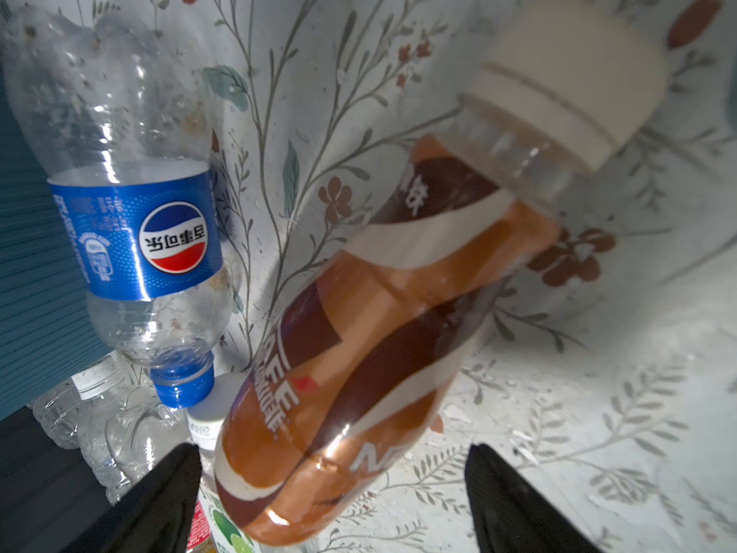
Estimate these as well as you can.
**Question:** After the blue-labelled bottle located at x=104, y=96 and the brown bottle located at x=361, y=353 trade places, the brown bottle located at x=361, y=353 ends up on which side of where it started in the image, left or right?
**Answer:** left

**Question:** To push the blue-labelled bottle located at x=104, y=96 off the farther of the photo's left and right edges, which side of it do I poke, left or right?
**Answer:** left

